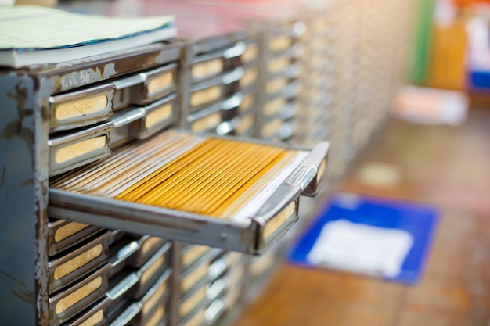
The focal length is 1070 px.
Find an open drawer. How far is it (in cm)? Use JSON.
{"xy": [192, 188], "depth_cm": 144.1}
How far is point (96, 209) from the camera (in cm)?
139.3
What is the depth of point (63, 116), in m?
1.43
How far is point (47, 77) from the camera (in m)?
1.38
